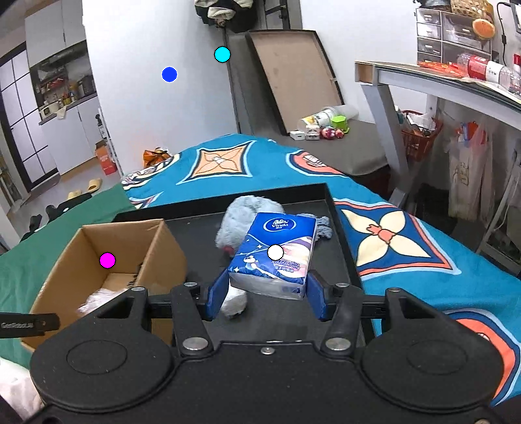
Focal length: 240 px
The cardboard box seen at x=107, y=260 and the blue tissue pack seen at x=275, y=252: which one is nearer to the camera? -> the blue tissue pack
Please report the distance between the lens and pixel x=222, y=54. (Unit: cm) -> 134.1 cm
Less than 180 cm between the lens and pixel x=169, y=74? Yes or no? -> yes
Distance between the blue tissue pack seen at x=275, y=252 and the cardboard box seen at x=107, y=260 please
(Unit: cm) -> 28.4 cm
